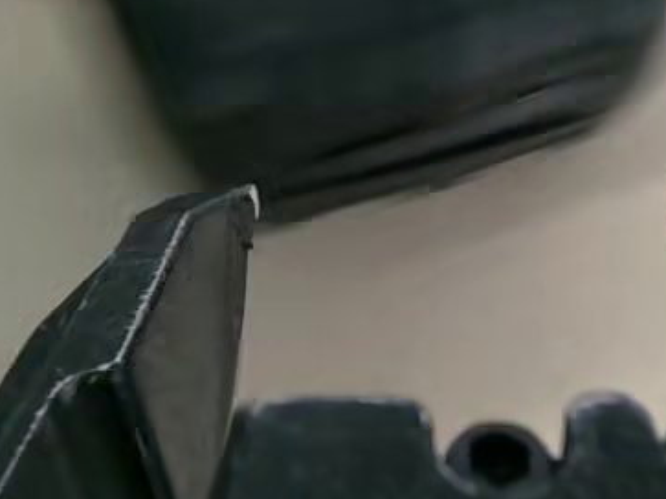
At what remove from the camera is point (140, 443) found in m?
0.07

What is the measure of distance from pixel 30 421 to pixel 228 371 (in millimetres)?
30

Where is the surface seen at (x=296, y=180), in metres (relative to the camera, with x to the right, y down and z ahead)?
(-0.009, -0.017, 0.184)

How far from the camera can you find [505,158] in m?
0.20

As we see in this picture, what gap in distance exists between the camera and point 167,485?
6.9 cm

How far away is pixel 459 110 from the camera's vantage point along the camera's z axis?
184mm

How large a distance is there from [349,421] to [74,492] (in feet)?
0.08

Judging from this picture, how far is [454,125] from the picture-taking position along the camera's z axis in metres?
0.19

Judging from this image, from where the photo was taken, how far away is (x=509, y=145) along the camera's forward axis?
20.0 centimetres

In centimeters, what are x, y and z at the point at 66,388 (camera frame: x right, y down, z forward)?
(-2.1, 1.1, 6.1)

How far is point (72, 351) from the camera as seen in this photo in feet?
0.21

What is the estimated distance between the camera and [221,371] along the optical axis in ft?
0.28

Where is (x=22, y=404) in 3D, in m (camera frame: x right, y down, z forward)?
(-0.024, 0.012, 0.061)

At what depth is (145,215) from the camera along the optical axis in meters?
0.08
